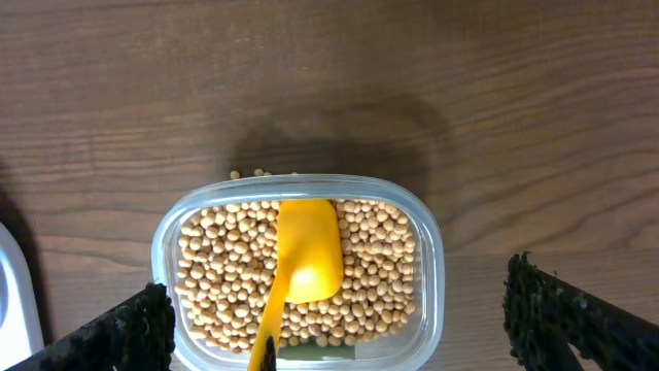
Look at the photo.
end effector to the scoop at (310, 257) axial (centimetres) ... 8
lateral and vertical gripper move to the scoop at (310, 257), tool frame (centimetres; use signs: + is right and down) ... (-1, 4)
